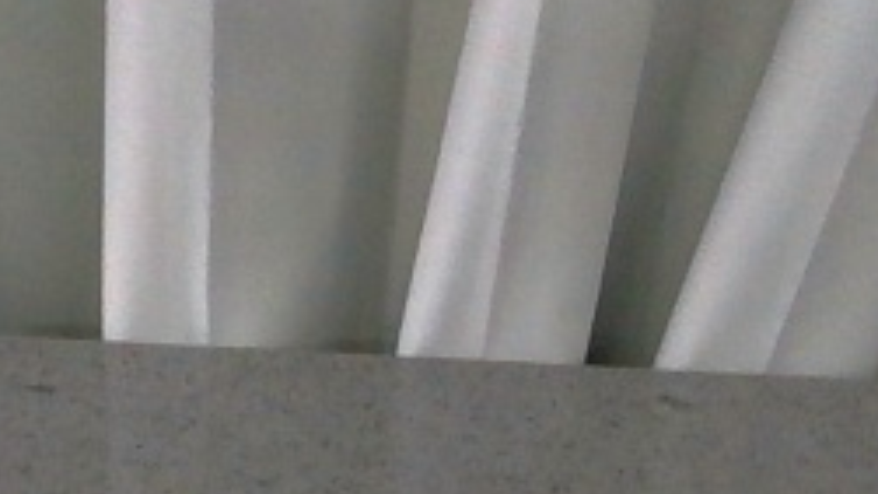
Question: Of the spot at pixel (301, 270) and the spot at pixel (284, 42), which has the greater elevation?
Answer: the spot at pixel (284, 42)

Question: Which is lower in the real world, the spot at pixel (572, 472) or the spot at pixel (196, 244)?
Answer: the spot at pixel (572, 472)

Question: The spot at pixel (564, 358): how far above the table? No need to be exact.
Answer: 0 cm

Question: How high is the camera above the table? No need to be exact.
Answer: 34 cm

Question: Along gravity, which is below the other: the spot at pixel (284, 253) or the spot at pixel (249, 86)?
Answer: the spot at pixel (284, 253)

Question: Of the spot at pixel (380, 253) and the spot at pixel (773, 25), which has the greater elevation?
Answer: the spot at pixel (773, 25)

